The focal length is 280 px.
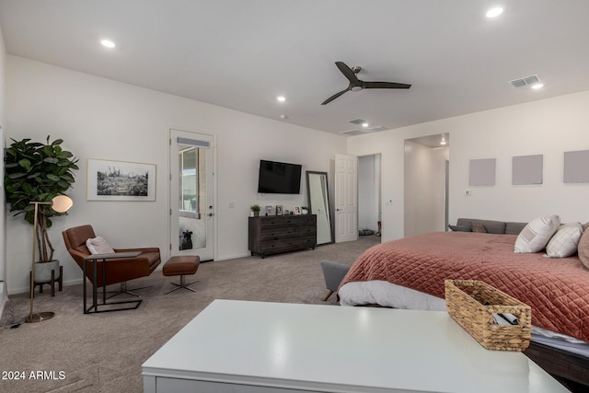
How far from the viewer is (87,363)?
2.06m

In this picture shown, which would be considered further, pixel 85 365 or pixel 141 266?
pixel 141 266

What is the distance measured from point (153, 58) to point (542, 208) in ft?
21.1

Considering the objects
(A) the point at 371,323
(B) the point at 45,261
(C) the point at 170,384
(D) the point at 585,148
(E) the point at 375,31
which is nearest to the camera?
(C) the point at 170,384

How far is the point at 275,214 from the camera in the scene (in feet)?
20.4

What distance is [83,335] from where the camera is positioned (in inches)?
97.4

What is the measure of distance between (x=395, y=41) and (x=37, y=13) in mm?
3570

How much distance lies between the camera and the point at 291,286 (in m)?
3.83

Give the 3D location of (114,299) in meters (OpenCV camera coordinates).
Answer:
(-2.11, 1.21, 3.33)

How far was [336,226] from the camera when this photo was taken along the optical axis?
7355mm

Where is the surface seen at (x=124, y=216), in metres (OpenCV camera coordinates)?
(-2.60, 0.31, 4.35)

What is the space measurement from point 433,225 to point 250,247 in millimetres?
5184

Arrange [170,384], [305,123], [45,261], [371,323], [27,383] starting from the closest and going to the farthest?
[170,384], [371,323], [27,383], [45,261], [305,123]

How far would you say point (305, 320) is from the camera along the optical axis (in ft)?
3.46

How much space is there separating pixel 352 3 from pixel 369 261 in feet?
7.62

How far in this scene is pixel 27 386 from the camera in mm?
1814

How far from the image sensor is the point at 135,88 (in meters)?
4.45

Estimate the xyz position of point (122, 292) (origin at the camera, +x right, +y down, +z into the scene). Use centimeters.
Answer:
(-213, 119, 353)

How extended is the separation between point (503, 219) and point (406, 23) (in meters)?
4.28

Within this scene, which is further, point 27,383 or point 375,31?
point 375,31

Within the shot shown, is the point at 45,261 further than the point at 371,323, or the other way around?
the point at 45,261

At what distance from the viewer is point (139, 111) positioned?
4.49 m

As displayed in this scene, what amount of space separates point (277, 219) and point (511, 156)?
4527 millimetres
